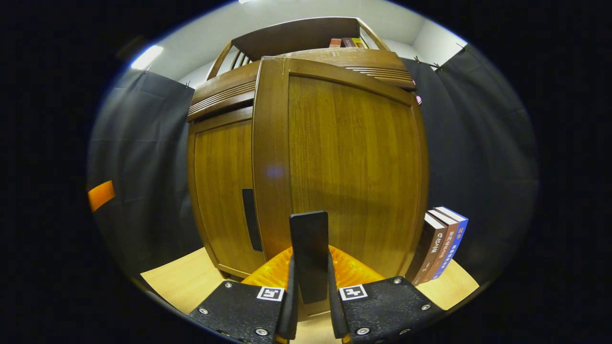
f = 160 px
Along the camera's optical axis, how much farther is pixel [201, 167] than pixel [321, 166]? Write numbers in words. seventeen centimetres
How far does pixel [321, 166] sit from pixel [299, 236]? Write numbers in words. eight centimetres
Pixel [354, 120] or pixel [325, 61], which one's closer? pixel [354, 120]
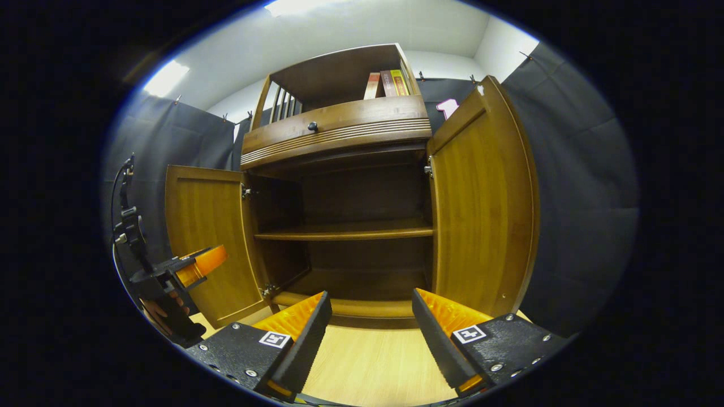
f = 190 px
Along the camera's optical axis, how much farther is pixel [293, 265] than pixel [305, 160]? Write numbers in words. thirty-two centimetres
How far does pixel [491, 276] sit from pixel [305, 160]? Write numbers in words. fifty-one centimetres
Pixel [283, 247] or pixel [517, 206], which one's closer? pixel [517, 206]
